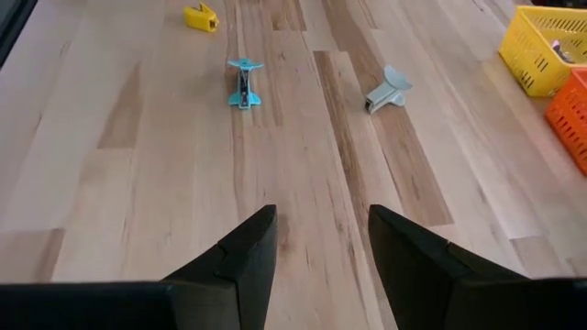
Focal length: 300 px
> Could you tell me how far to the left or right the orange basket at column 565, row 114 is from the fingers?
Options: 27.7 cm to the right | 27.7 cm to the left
27.7 cm to the right
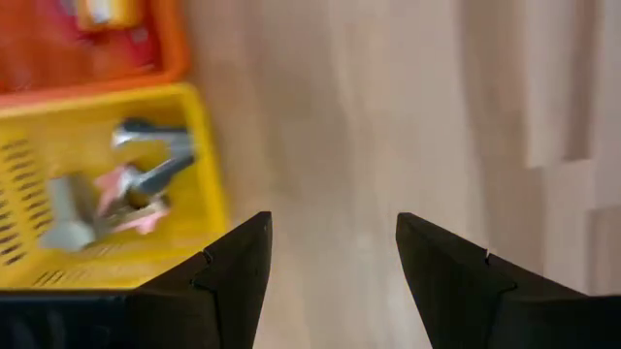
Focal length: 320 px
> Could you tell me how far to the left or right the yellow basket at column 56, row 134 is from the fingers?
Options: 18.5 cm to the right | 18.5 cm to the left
18.5 cm to the left
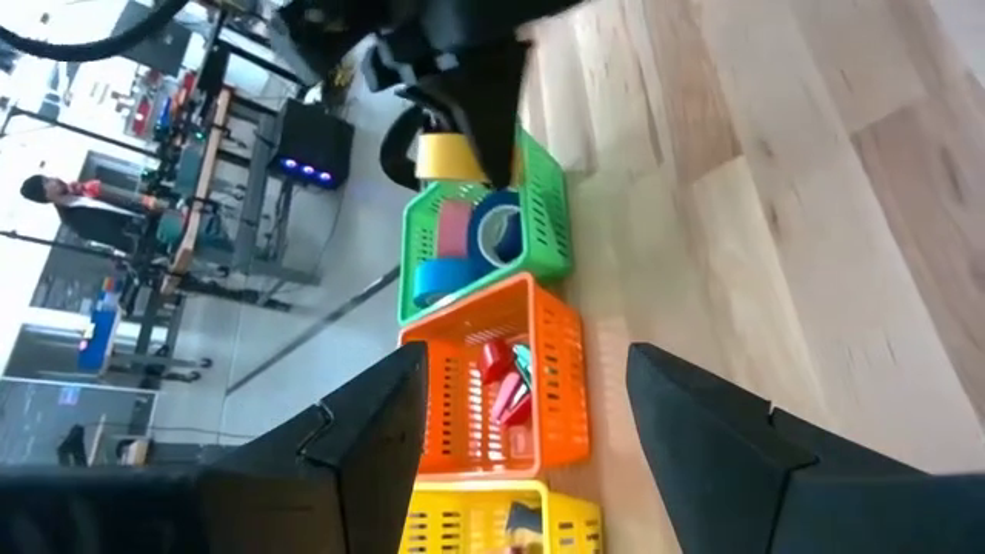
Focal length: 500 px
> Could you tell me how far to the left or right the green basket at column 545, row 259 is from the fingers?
2.0 cm to the right
